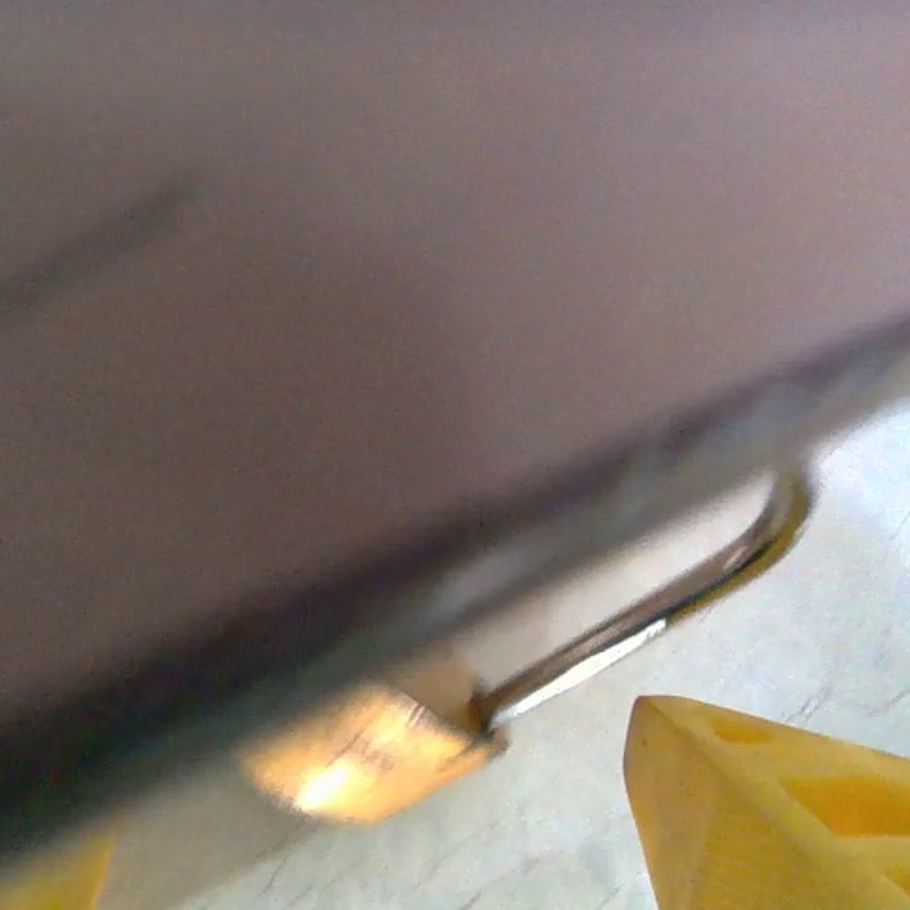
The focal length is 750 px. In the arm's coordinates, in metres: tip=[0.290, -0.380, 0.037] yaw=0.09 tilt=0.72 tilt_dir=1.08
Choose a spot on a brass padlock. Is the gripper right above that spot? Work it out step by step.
Brass padlock: pixel (404, 734)
Going straight down, the gripper lands at: (372, 739)
Error right in the image: about -0.001 m
Error up in the image: about 0.002 m
Image right, in the arm's axes = (cos(yaw), sin(yaw)) = (cos(0.09), sin(0.09)) = (0.996, 0.090)
Image up, in the arm's axes = (-sin(yaw), cos(yaw)) = (-0.090, 0.996)
Move = error right * image right + error up * image up = -0.001 * (0.996, 0.090) + 0.002 * (-0.090, 0.996) = (-0.001, 0.002) m
New position = tip + move = (0.290, -0.380) + (-0.001, 0.002) = (0.289, -0.378) m
Distance to move = sqrt((-0.001)^2 + 0.002^2) = 0.002 m
Lined up (within 0.02 m)? 0.002 < 0.02, so yes
